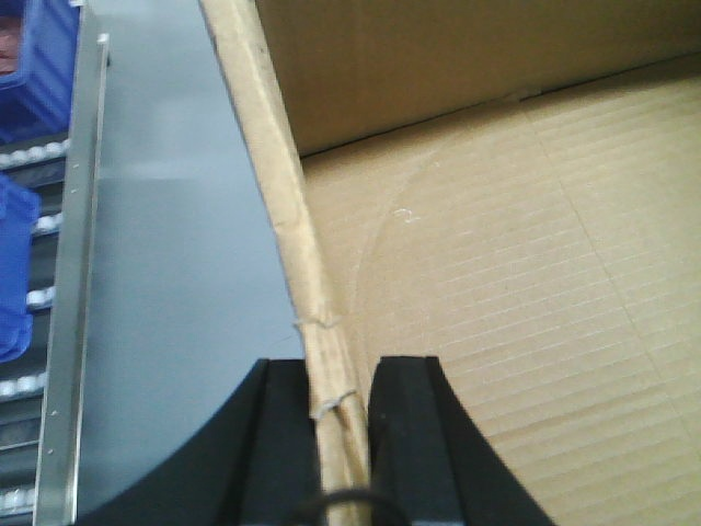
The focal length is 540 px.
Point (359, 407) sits 3.8 in from the camera.
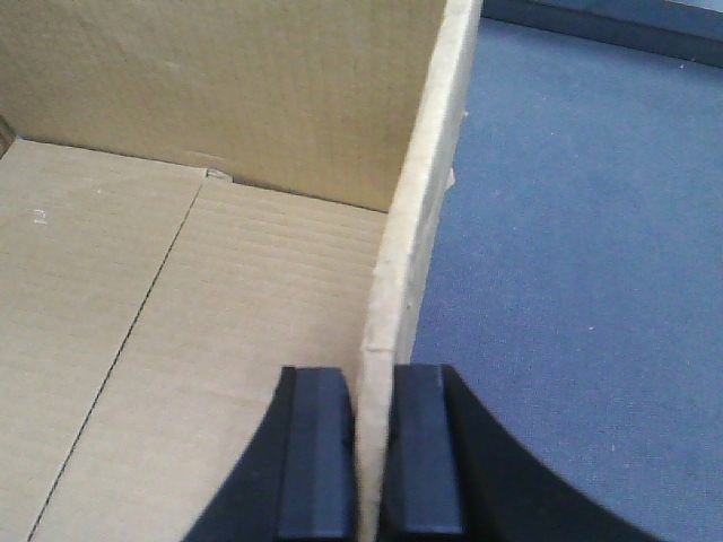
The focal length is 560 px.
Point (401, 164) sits 11.8 in from the camera.
